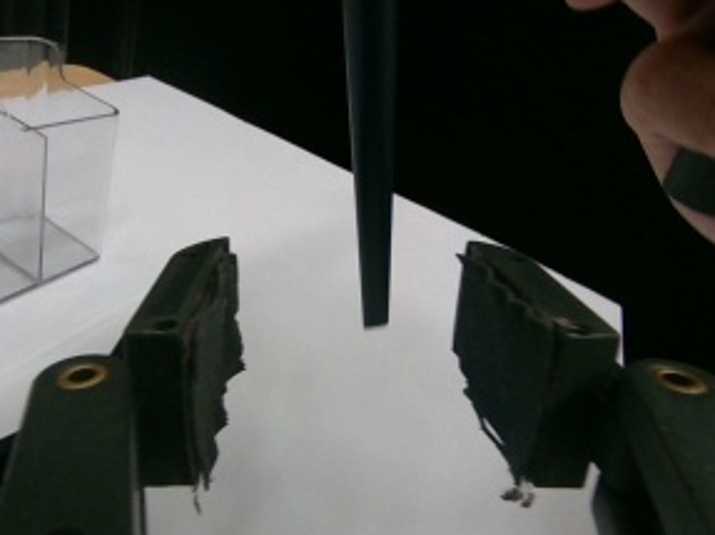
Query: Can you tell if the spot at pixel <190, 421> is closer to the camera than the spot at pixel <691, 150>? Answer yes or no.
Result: Yes
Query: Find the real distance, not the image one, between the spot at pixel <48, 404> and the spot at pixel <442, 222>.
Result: It comes to 46.1 cm.
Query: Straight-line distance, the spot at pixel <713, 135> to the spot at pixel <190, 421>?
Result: Straight line: 11.9 cm.
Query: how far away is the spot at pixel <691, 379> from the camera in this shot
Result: The camera is 7.3 cm from the spot at pixel <691, 379>.
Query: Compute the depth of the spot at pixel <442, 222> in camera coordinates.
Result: 50.3 cm, roughly.
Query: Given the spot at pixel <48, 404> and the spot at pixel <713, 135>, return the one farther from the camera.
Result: Farther: the spot at pixel <713, 135>
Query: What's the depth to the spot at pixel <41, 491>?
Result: About 4.8 cm.
